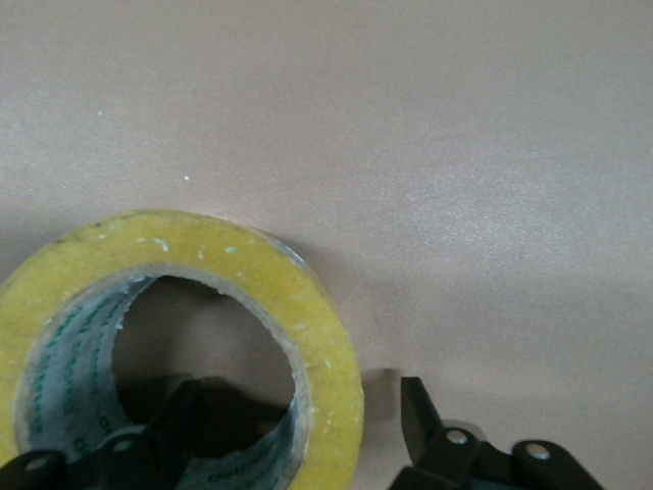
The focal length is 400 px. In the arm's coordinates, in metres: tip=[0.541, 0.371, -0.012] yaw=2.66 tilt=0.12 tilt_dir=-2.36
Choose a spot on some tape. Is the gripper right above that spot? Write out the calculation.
Tape: pixel (64, 303)
Where the gripper would land: (302, 390)
Gap right in the picture ~ -0.063 m
Gap up in the picture ~ 0.045 m
Picture right, in the arm's axes = (cos(yaw), sin(yaw)) = (cos(2.66), sin(2.66)) = (-0.886, 0.463)
Picture up, in the arm's axes = (-sin(yaw), cos(yaw)) = (-0.463, -0.886)
Move = gap right * picture right + gap up * picture up = -0.063 * (-0.886, 0.463) + 0.045 * (-0.463, -0.886) = (0.035, -0.069) m
Goal = tip + move = (0.541, 0.371) + (0.035, -0.069) = (0.576, 0.302) m
Length of the move = sqrt(0.035**2 + (-0.069)**2) = 0.077 m
Lined up (within 0.02 m)? 0.077 >= 0.02, so no
